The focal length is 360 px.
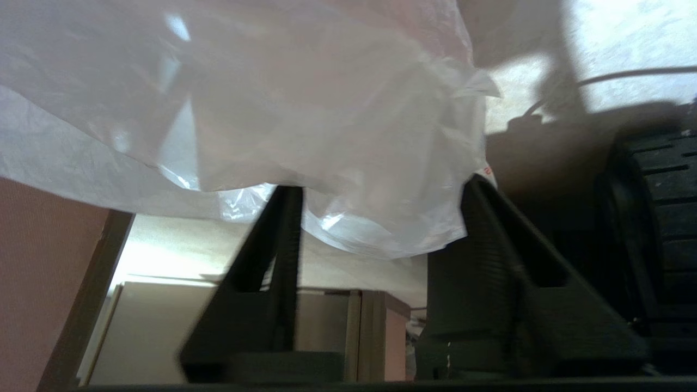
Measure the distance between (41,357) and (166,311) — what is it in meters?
0.693

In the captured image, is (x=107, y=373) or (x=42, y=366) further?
(x=107, y=373)

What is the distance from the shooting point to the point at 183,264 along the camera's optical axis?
81.6 cm

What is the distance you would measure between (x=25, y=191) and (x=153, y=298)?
0.748 metres

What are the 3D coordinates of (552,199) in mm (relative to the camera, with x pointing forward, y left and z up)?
(372, -216, 1)

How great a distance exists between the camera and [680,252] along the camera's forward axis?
0.225 meters

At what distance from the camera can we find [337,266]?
0.745m

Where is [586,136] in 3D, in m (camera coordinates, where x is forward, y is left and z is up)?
(0.295, -0.199, 0.054)

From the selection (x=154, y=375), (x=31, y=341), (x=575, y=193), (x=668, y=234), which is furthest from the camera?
(x=154, y=375)

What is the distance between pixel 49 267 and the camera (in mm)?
309

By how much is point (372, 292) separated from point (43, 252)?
714mm

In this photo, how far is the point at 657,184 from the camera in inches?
9.50

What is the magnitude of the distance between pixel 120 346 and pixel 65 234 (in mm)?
738

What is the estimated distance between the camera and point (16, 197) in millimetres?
296

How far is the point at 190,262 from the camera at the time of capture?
0.800 meters

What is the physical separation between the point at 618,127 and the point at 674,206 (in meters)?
0.084

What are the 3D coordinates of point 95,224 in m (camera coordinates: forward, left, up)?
(0.348, 0.247, -0.023)

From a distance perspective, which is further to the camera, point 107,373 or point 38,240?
point 107,373

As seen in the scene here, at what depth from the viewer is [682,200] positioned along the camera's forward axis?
0.763 ft

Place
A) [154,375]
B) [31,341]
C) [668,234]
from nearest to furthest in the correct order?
[668,234], [31,341], [154,375]

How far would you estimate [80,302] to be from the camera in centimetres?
32.2

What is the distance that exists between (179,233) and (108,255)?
0.315 meters

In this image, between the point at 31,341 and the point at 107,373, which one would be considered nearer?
the point at 31,341
